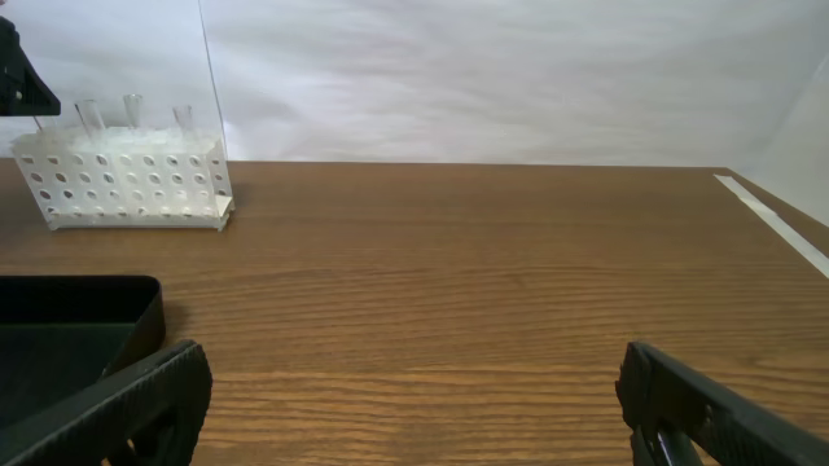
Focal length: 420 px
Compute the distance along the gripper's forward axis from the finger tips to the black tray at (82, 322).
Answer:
roughly 147 millimeters
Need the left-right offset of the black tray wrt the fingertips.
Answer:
left 266 millimeters
